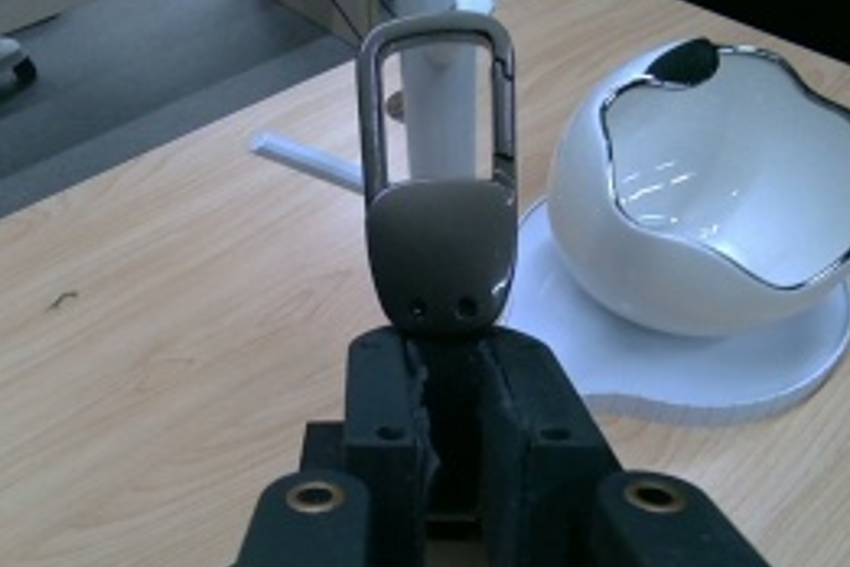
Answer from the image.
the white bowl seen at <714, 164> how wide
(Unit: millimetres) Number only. 125
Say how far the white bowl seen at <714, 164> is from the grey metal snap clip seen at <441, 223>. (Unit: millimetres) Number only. 292
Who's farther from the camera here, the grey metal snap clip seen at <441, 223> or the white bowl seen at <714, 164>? white bowl
